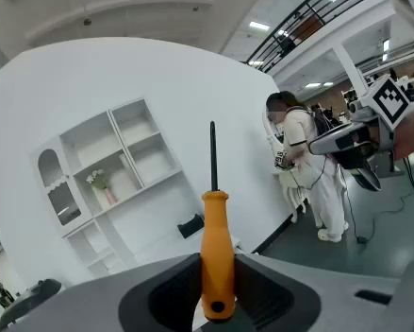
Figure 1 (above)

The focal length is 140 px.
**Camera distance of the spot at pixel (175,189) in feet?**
4.0ft

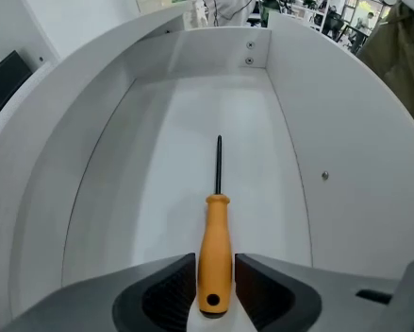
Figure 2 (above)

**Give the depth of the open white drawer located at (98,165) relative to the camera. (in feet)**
0.6ft

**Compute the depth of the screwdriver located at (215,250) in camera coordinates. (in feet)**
0.3ft

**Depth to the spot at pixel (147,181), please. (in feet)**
0.5ft

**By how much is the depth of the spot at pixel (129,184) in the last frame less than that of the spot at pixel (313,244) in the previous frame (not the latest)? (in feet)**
3.1ft

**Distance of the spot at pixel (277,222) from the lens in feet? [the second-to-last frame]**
5.2ft

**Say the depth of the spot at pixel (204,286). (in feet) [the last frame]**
0.3ft

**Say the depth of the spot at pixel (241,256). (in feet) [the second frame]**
0.3ft

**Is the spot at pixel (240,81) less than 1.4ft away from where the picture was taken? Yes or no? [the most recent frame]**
yes

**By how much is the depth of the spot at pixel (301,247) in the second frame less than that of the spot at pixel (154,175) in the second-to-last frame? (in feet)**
3.5ft

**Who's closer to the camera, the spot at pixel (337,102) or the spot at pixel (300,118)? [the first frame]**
the spot at pixel (300,118)

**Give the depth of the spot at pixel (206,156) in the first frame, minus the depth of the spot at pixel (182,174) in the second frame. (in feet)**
4.1ft

